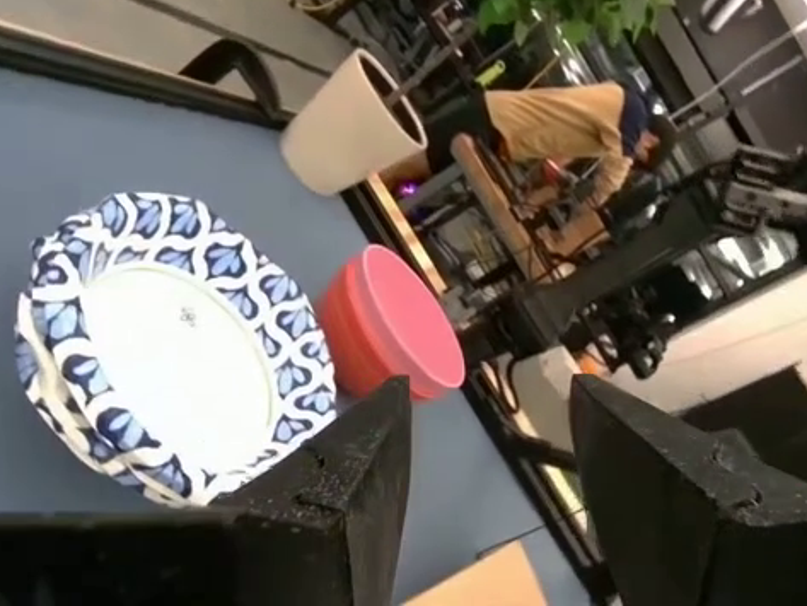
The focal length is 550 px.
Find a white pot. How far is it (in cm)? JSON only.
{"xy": [347, 137], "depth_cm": 62.0}
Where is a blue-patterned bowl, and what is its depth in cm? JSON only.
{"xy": [185, 343], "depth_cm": 33.4}
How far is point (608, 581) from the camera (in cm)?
72.4
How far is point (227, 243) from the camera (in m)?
0.356
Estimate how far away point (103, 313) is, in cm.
29.4
